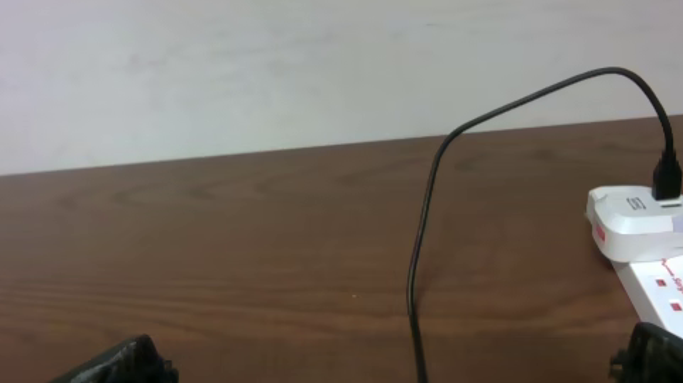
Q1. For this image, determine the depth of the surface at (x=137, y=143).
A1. Maybe 27.7 inches.

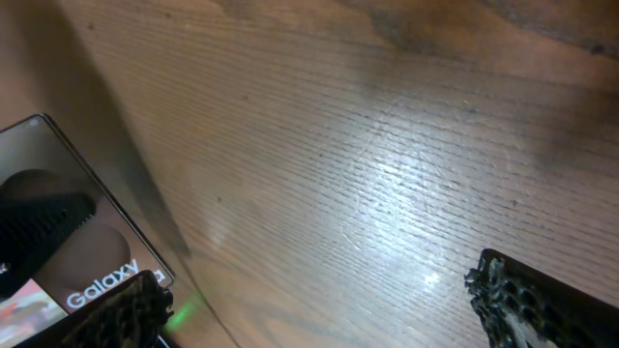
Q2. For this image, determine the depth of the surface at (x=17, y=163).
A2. Maybe 8.5 inches.

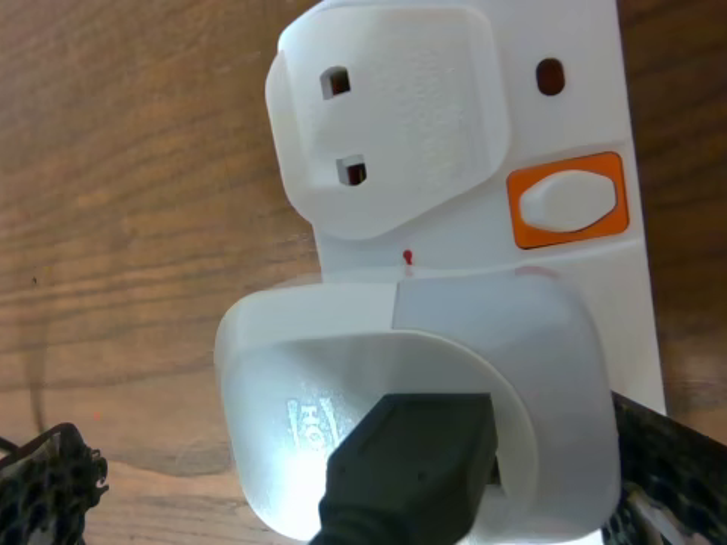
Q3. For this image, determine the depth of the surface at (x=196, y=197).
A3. Maybe 5.9 inches.

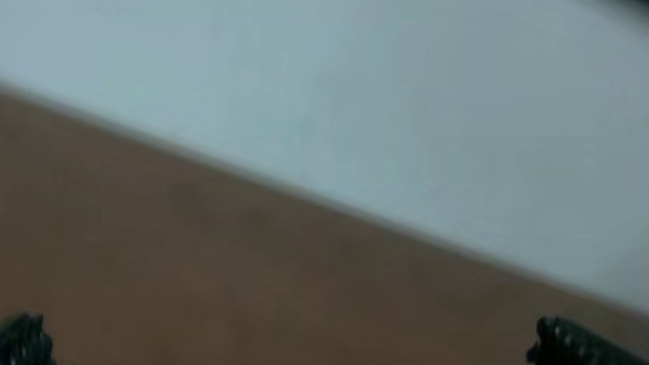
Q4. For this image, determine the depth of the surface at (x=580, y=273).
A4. Maybe 31.2 inches.

